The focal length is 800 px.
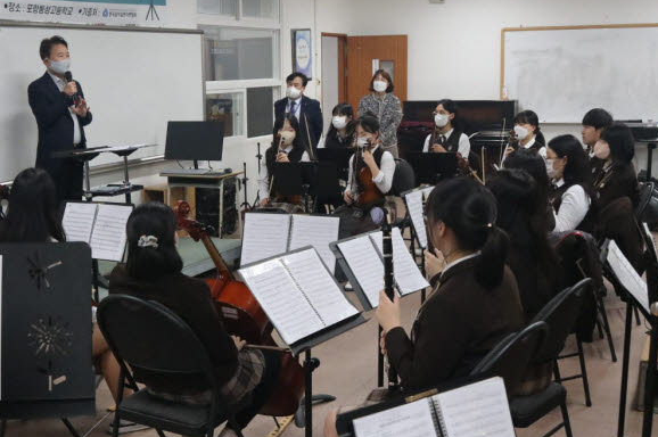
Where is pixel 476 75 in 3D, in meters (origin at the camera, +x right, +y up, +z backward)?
(1.96, 1.91, -10.93)

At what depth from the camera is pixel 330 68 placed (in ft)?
37.4

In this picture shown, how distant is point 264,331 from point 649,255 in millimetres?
1526

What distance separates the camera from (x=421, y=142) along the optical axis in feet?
32.1

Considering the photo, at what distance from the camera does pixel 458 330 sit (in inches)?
92.8

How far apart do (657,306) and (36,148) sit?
496 cm

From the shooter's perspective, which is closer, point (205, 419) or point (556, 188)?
point (205, 419)

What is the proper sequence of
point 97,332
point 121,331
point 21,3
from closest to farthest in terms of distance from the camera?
1. point 121,331
2. point 97,332
3. point 21,3

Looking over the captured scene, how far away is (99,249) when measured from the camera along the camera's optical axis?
3.75 m

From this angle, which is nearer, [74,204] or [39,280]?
[39,280]

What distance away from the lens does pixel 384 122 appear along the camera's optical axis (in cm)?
820

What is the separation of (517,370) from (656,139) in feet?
25.8

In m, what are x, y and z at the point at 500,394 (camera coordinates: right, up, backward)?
(0.37, -0.38, -1.78)

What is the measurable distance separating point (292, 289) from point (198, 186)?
4588mm

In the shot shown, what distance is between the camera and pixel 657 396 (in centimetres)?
389

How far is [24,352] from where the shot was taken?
76.4 inches

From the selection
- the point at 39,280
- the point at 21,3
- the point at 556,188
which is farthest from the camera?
the point at 21,3

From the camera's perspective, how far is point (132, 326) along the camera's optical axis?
8.32ft

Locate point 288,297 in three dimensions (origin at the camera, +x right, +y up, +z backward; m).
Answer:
(-0.13, -0.26, -2.60)

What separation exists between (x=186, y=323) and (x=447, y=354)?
0.83 metres

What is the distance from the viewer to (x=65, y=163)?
588 cm

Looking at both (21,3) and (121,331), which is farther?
(21,3)

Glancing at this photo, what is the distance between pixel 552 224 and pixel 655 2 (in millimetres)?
7496
